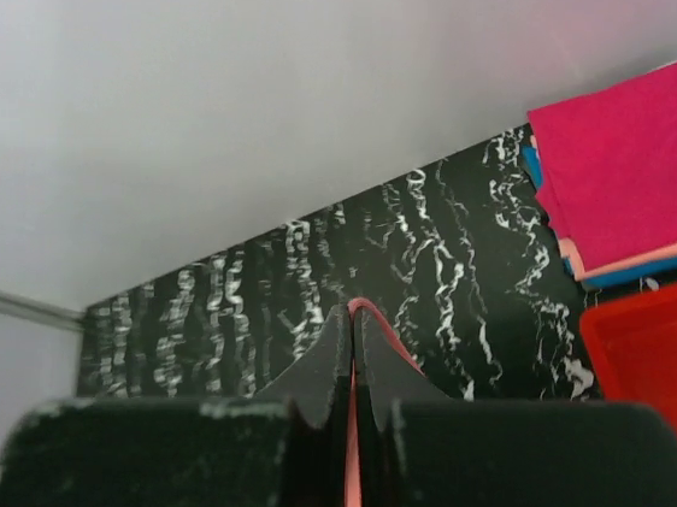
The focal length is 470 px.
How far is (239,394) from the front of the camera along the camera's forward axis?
28.14 inches

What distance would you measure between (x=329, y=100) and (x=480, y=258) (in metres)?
0.281

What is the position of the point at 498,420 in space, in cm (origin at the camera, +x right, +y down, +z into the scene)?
(1.1, 1.2, 3.3)

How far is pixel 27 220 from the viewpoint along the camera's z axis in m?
0.697

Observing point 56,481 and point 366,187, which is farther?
point 366,187

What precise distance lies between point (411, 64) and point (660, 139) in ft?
0.955

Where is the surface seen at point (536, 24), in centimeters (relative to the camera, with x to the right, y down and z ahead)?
(22.4, -25.8, 52.2)

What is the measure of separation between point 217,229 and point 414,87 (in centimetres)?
39.9

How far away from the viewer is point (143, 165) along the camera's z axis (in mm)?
632

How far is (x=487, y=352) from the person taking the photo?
570mm

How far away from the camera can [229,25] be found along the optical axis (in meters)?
0.475

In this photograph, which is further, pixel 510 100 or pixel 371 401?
pixel 510 100

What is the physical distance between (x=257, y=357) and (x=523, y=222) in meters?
0.434

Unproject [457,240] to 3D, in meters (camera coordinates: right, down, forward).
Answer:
(0.164, -0.018, 0.646)

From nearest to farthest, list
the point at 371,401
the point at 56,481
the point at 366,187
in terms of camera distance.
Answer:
the point at 56,481 < the point at 371,401 < the point at 366,187

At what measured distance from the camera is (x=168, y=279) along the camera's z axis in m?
0.887

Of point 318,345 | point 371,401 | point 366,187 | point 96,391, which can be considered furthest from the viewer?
point 96,391

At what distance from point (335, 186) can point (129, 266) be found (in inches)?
16.12

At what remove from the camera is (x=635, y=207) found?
1.619 ft

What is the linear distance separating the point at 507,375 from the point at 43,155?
2.045ft

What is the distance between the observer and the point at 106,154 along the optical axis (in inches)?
23.87

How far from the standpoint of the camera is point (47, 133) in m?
0.561

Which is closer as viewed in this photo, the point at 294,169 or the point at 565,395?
the point at 565,395
